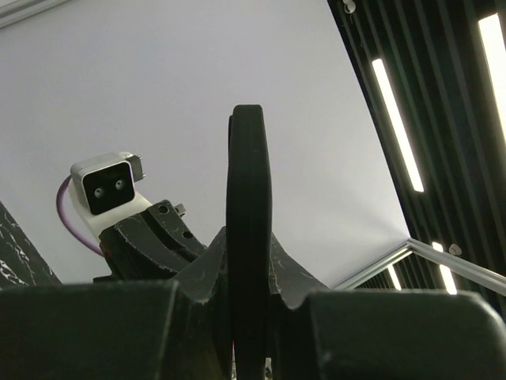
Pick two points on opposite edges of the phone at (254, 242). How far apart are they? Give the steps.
Physical size ≈ 1.2 cm
Edge pixels: (226, 242), (270, 242)
Size in pixels = 270 − 226 = 44 px
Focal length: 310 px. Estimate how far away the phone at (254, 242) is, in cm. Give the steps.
Distance = focal length × physical size ÷ size in pixels = 310 × 1.2 ÷ 44 = 8.5 cm
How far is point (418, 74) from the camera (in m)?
2.029
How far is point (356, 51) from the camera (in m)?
2.479
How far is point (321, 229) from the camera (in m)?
0.943
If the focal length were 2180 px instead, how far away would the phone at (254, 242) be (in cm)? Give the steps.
Distance = focal length × physical size ÷ size in pixels = 2180 × 1.2 ÷ 44 = 59.5 cm
